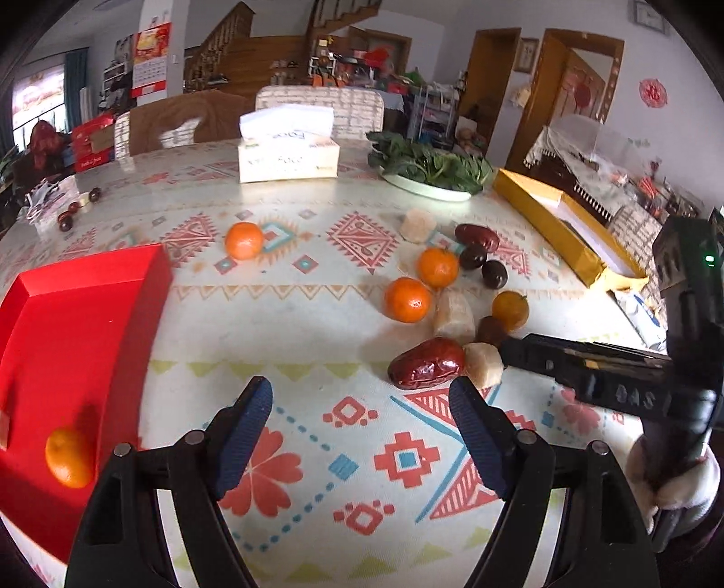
<question>Identify whichever of point x=528, y=404 and point x=316, y=102 lies farther from the camera.</question>
<answer>point x=316, y=102</answer>
<question>What's the distance from my viewpoint to point x=431, y=93, in millimeters?</question>
<answer>2879</answer>
<question>Tell which is farther away: point x=281, y=271 or point x=343, y=327.</question>
<answer>point x=281, y=271</answer>
<question>Quick one: depth of point x=278, y=197, in millimeters?</question>
<answer>315</answer>
<question>Is distance camera to point x=256, y=338 smaller than 310 millimetres?</question>
<answer>yep</answer>
<question>how far is it point x=281, y=271 to point x=528, y=404
Use millimeters.</question>
<answer>220</answer>
